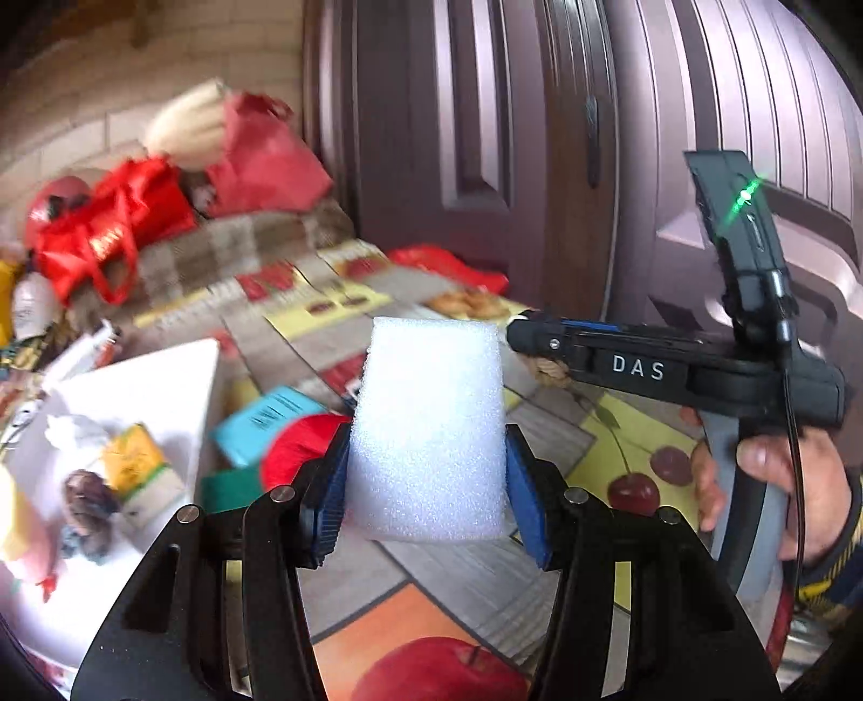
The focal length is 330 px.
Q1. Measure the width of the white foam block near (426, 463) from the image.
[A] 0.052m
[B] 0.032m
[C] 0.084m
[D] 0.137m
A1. [A]

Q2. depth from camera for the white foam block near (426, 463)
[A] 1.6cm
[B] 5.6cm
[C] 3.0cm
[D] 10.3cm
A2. [D]

